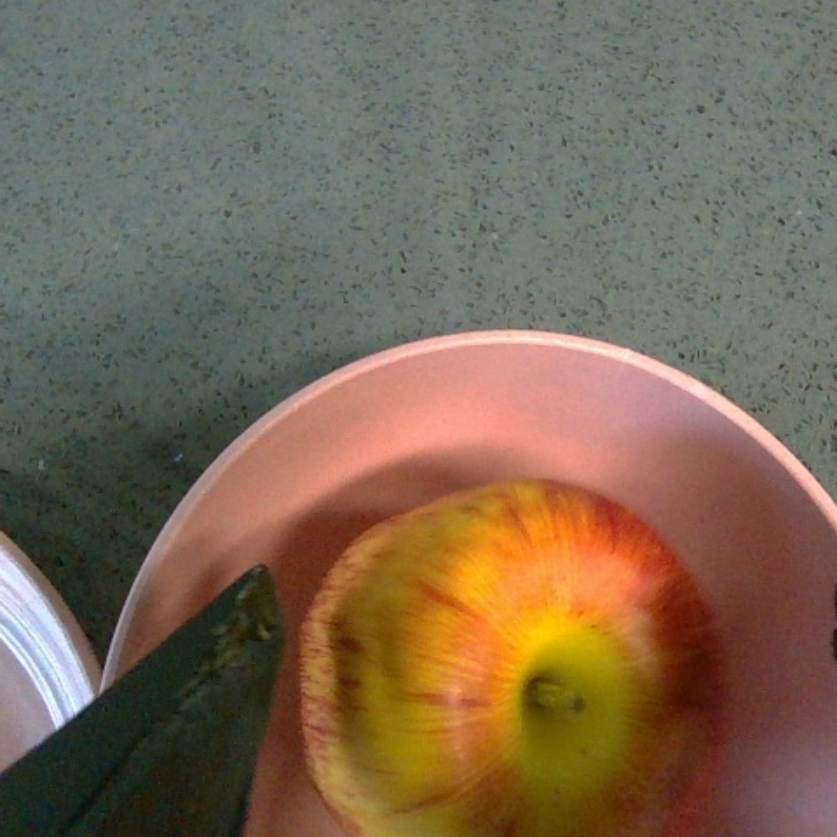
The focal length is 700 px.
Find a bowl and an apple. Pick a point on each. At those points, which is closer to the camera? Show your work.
Bowl: at (424, 419), depth ≈ 14.0 cm
Apple: at (510, 654), depth ≈ 10.3 cm
Depths: 10.3 < 14.0
Answer: apple
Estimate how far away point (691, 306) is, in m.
0.205
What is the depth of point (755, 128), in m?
0.234
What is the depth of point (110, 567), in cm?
16.9
